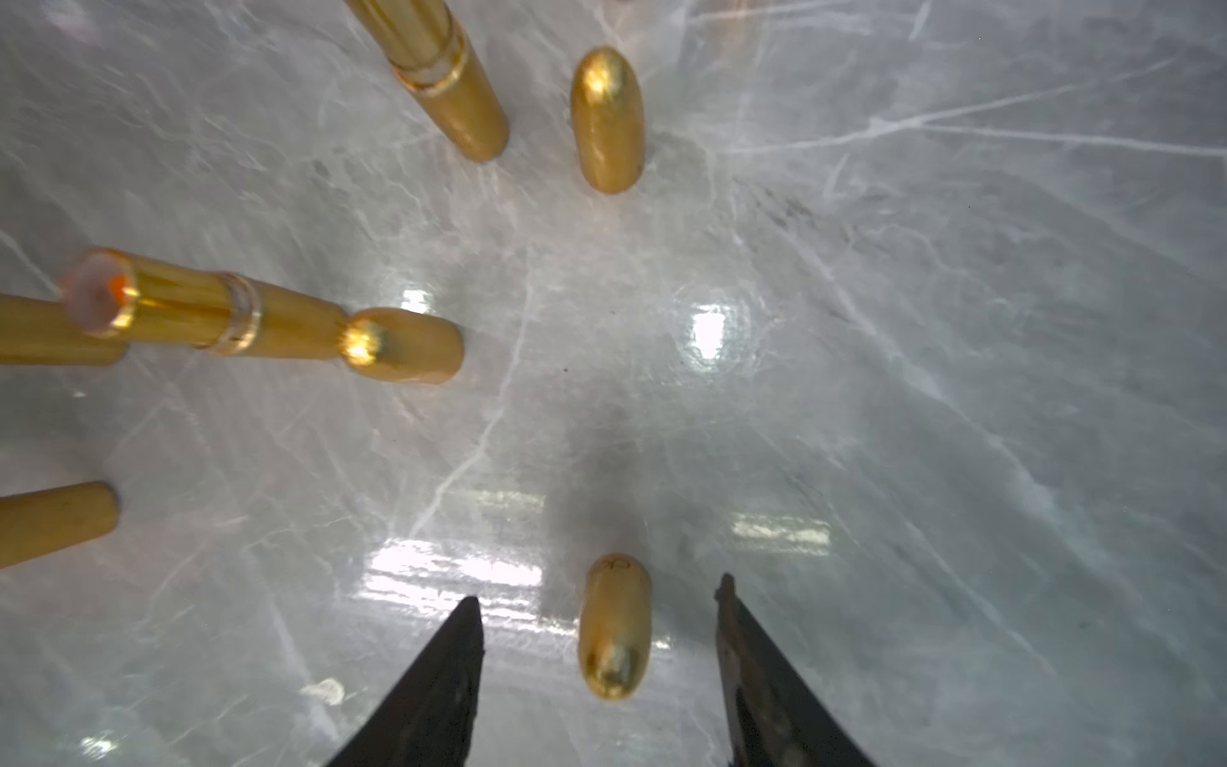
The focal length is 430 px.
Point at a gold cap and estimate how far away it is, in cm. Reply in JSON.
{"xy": [615, 631], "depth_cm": 9.7}
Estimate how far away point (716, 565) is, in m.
0.126
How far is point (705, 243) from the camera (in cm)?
12.9
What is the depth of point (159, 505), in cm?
14.5
